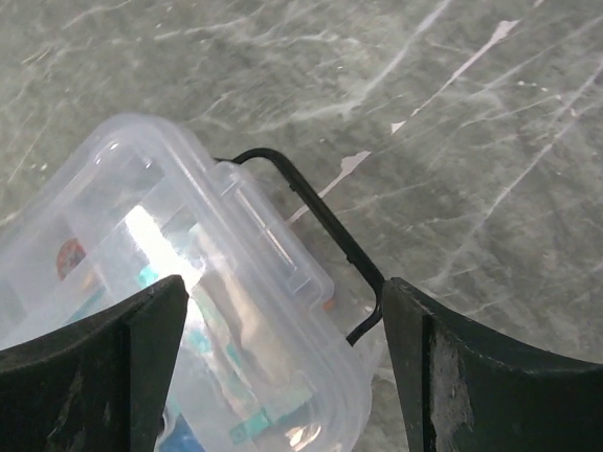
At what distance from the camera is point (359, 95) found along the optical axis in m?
0.278

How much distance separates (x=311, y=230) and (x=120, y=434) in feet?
0.662

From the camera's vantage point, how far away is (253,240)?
0.554 feet

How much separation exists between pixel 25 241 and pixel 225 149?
14.8cm

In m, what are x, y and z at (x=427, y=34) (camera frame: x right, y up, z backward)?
(0.081, 0.124, -0.266)

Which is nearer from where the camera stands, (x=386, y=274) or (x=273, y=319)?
(x=273, y=319)

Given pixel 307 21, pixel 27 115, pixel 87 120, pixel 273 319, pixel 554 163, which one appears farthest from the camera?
pixel 27 115

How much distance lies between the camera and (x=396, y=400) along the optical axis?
10.19 inches

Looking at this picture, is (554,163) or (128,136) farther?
(554,163)

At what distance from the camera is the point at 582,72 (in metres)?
0.236

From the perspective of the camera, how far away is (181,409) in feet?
0.556

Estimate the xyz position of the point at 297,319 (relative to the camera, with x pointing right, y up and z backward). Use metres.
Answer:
(-0.001, -0.036, -0.157)

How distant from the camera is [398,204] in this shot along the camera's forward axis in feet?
0.871

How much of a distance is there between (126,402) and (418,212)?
20.8 centimetres

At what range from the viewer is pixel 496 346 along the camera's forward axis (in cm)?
8.1

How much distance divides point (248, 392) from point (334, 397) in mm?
38

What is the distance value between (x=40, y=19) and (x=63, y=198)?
0.287 m

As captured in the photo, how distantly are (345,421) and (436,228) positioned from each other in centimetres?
14.8

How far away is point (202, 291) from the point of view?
0.174 m

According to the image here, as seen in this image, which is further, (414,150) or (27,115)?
(27,115)

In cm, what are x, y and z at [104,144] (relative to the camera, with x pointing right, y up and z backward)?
(-9.0, 3.7, -18.7)

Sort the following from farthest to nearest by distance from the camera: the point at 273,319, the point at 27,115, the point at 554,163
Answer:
the point at 27,115
the point at 554,163
the point at 273,319

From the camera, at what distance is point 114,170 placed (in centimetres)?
18.7
